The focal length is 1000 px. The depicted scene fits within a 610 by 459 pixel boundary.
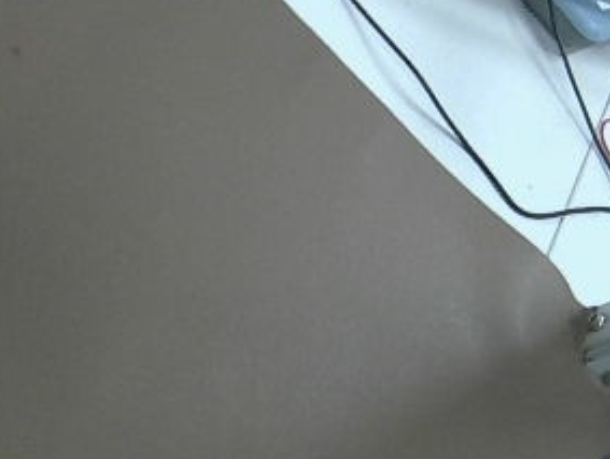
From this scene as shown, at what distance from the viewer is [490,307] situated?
0.416 m

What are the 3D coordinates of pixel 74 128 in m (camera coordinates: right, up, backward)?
(-0.076, 0.033, -0.328)

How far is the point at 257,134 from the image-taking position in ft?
1.236

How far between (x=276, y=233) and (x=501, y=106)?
34.0 cm

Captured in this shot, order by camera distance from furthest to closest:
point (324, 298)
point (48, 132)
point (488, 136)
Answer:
point (488, 136) > point (324, 298) > point (48, 132)

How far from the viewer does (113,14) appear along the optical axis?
357mm

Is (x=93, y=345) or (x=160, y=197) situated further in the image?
(x=160, y=197)

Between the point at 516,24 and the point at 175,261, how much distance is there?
1.486 feet

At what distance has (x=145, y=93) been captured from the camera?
35.1 centimetres

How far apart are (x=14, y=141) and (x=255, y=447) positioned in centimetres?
12.4

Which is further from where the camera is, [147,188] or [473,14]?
[473,14]

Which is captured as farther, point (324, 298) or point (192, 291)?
point (324, 298)

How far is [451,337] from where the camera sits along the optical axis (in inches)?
15.57

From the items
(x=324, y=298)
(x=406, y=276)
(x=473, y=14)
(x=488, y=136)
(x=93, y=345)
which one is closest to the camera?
(x=93, y=345)

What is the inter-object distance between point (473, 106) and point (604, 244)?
0.129 metres

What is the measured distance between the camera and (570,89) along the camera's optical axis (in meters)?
0.721

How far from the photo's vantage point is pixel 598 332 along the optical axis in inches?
17.03

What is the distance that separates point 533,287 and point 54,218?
21.8 centimetres

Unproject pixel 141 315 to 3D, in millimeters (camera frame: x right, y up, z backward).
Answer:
(-52, -27, -315)

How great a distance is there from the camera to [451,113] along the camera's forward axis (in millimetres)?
628

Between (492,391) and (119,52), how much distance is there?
0.634ft

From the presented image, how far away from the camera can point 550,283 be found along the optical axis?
44.4cm

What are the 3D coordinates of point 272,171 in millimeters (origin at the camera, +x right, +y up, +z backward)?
(-12, 22, -374)
